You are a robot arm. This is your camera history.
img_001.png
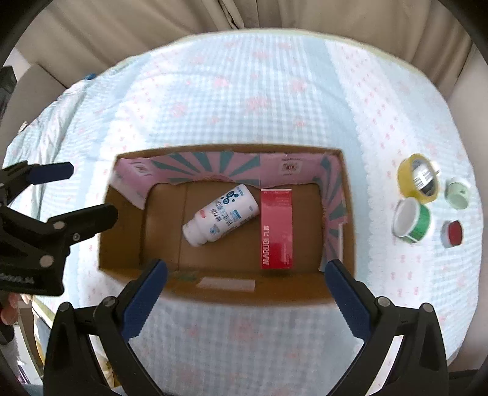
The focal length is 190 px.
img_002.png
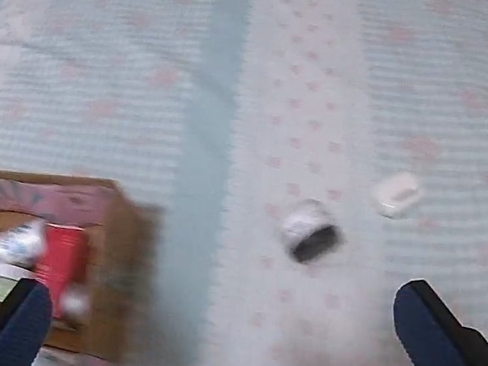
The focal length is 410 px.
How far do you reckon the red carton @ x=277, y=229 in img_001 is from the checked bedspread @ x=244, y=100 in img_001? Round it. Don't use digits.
twenty-four centimetres
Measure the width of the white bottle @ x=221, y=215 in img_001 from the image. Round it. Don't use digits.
four centimetres
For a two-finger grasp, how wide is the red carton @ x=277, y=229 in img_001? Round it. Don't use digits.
four centimetres
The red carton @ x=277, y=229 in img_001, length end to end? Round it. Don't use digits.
nine centimetres
